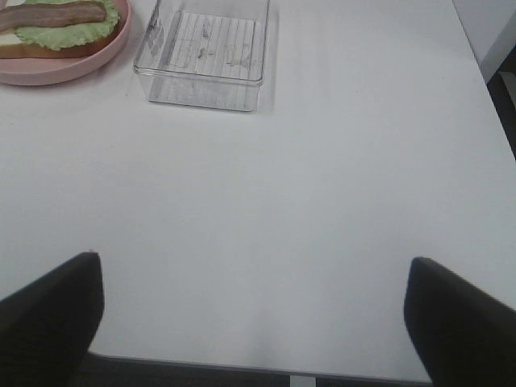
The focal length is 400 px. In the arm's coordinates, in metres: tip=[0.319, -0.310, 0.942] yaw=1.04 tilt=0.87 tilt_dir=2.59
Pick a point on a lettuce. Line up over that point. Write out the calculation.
Lettuce: at (58, 38)
Going straight down, the gripper lands at: (242, 355)
Gap right in the picture ≈ -0.207 m
Gap up in the picture ≈ 0.323 m
Picture right, in the arm's axes = (cos(yaw), sin(yaw)) = (cos(1.04), sin(1.04)) = (0.506, 0.862)
Picture up, in the arm's axes = (-sin(yaw), cos(yaw)) = (-0.862, 0.506)
Move = gap right * picture right + gap up * picture up = -0.207 * (0.506, 0.862) + 0.323 * (-0.862, 0.506) = (-0.383, -0.015) m
Goal = tip + move = (0.319, -0.310) + (-0.383, -0.015) = (-0.064, -0.325) m
Distance to move = sqrt((-0.383)^2 + (-0.015)^2) = 0.383 m
Lined up before the move (within 0.02 m)? 0.383 >= 0.02, so no
